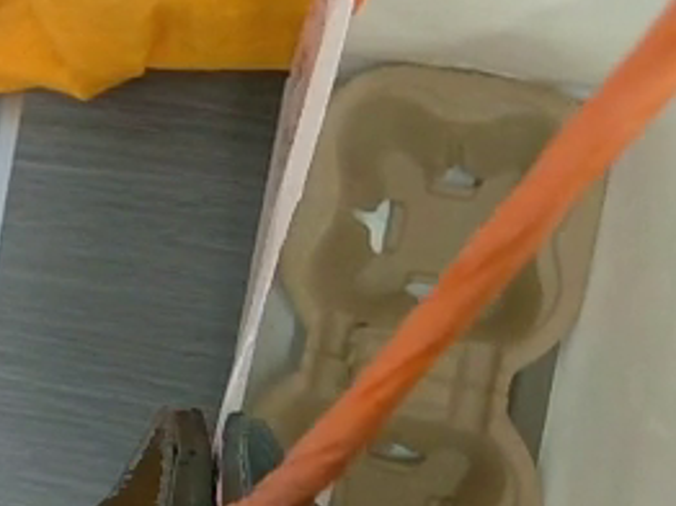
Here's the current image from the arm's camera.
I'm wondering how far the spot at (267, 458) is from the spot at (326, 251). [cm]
Somewhere around 22.4 cm.
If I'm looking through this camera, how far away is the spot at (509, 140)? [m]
Somewhere near 0.349 m.
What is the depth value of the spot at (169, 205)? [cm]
The camera is 41.7 cm from the spot at (169, 205).
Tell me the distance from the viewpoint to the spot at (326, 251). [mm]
About 343 mm.
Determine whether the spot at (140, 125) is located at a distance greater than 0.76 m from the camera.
No.
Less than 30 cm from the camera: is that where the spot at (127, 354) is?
No.
